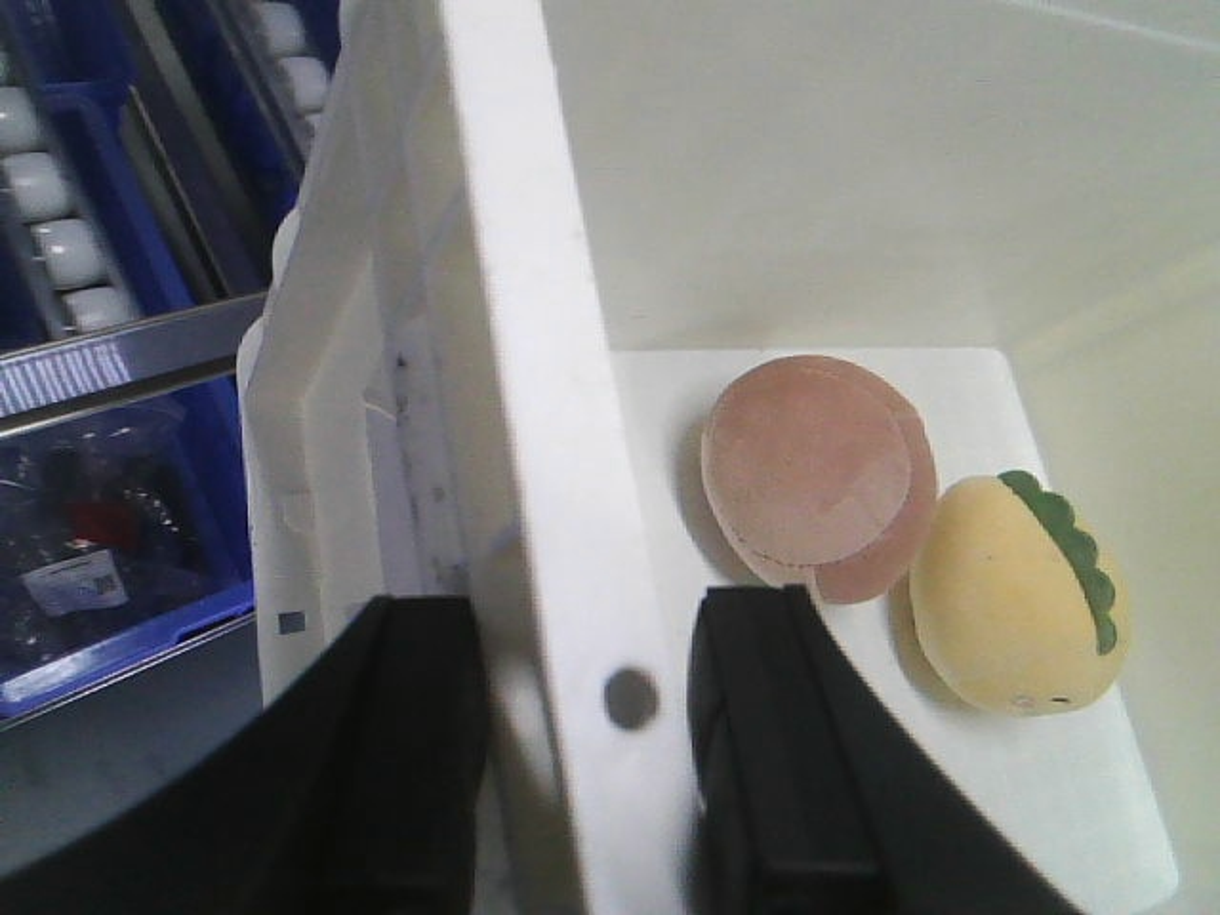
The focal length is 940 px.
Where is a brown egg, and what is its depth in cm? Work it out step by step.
Pixel: (820, 475)
Edge pixels: (703, 442), (932, 508)
Size in pixels = sqrt((932 - 703)**2 + (508 - 442)**2) = 238 px
Real size ~ 8.4 cm
Depth = focal length * real size / size in pixels = 940 * 8.4 / 238 = 33.2 cm
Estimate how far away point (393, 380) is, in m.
0.146
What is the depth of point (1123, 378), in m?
0.408
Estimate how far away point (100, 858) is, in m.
0.064
